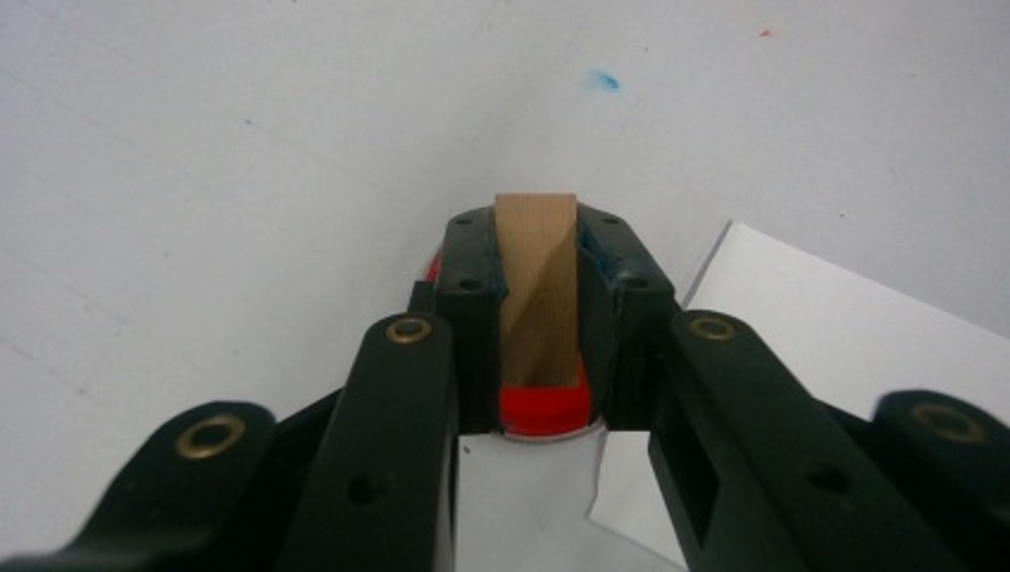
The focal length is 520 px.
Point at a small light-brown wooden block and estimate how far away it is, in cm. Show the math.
Location: (534, 218)
Opposite edges: (535, 196), (538, 384)
Apparent size = √((538 − 535)² + (384 − 196)²) = 188 px
True size ≈ 3.7 cm
Depth = focal length × true size ÷ apparent size = 520 × 3.7 ÷ 188 = 10.2 cm
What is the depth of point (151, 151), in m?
0.20
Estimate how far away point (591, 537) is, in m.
0.17
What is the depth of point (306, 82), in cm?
20.0
